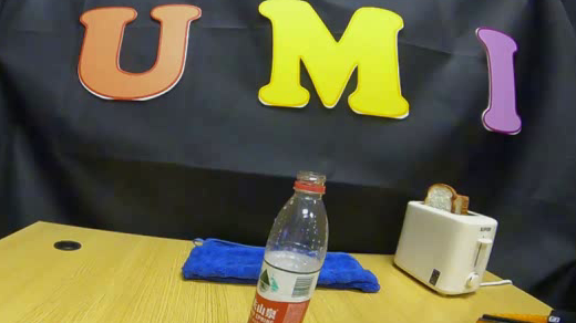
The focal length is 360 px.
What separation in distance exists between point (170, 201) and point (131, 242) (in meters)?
0.125

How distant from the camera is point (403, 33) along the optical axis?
0.767m

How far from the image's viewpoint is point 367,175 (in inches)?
28.74

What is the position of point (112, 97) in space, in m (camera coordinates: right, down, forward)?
(-0.359, -0.162, 0.672)

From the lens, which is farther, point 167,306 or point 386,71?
point 386,71

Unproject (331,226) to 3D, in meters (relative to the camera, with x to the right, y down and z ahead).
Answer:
(0.096, 0.146, 0.726)

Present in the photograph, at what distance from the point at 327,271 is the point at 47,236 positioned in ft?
1.713

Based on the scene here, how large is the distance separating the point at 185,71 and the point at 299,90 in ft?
0.783

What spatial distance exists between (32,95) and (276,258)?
69.6 cm

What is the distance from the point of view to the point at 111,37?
0.683m

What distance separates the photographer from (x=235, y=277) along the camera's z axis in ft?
1.662

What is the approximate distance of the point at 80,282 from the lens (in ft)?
1.242

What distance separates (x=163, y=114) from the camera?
2.237 ft

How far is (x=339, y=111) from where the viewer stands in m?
0.726

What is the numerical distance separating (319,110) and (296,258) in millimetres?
464

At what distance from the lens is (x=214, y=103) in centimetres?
69.5

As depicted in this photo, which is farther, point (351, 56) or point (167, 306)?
point (351, 56)

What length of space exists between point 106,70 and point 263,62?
0.337 meters

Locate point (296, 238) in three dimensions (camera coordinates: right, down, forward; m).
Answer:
(0.010, 0.077, 0.314)

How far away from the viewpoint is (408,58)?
2.506ft
